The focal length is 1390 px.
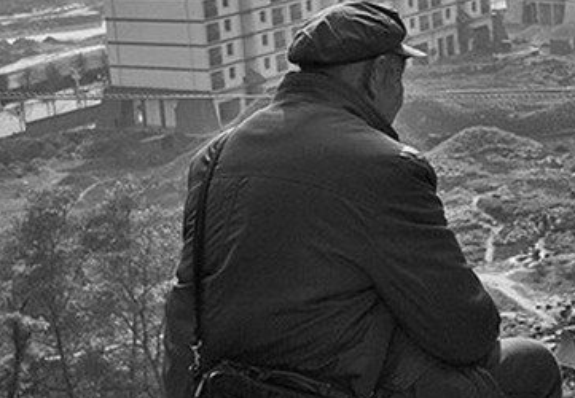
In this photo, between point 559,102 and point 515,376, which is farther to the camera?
point 559,102

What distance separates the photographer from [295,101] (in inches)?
81.7

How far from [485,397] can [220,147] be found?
1.76 ft

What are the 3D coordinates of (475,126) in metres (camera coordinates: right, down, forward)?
(0.70, -0.27, 5.16)

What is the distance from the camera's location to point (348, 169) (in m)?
1.93

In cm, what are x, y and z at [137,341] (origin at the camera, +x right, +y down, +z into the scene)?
(-53, 51, 508)

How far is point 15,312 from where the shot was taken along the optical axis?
519 centimetres

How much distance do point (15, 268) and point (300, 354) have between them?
3416mm

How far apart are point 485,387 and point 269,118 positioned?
51 centimetres

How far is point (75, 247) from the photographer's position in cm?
518

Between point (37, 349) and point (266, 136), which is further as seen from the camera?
point (37, 349)

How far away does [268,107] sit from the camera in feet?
6.83

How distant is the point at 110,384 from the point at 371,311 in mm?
3215

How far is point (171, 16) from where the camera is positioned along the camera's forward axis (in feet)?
15.9

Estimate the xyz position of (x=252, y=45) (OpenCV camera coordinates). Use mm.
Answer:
(-116, -512, 4638)

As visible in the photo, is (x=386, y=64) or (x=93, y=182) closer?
(x=386, y=64)

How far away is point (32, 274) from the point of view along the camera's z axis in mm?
5196

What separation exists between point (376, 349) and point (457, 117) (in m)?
3.32

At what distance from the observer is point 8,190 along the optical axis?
5225 millimetres

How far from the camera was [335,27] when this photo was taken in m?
2.10

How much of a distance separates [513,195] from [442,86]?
53 centimetres
